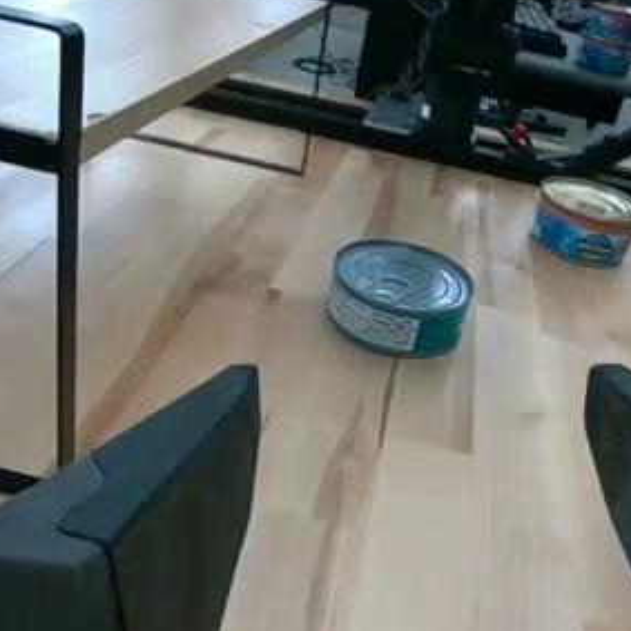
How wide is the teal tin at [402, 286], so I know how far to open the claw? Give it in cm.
8.1 cm.
